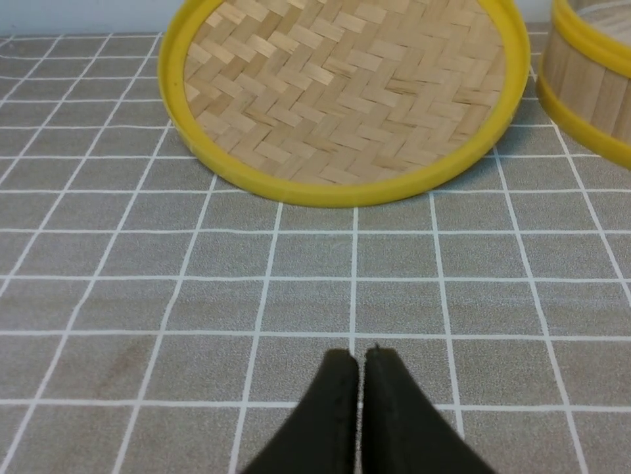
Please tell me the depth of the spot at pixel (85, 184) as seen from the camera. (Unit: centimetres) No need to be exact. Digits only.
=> 39
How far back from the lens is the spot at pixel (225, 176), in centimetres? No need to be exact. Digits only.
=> 37
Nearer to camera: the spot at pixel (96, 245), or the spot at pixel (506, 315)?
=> spot at pixel (506, 315)
